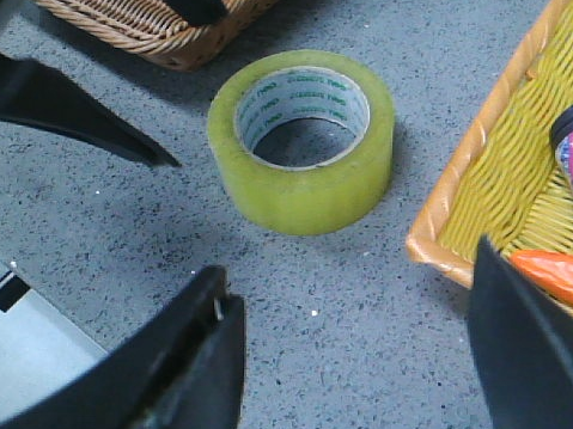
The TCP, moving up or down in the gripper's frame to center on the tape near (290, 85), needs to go 2.8 cm down.
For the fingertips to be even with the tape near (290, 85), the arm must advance 27.2 cm.
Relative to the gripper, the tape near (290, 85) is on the left.
